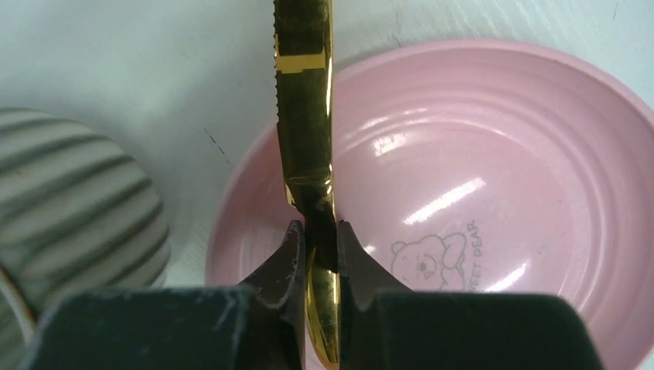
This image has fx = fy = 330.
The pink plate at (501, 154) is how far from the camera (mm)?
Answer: The pink plate at (501, 154) is at a depth of 148 millimeters.
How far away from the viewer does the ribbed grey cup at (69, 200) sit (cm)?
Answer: The ribbed grey cup at (69, 200) lies at roughly 9.9 centimeters from the camera.
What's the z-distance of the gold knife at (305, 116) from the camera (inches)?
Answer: The gold knife at (305, 116) appears at a camera distance of 4.3 inches.
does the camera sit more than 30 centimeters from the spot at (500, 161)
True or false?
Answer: False
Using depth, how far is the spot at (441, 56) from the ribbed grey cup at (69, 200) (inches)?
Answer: The segment joining the spot at (441, 56) and the ribbed grey cup at (69, 200) has a length of 5.5 inches.
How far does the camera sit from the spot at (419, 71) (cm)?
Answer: Measured from the camera, the spot at (419, 71) is 13.4 centimeters away.
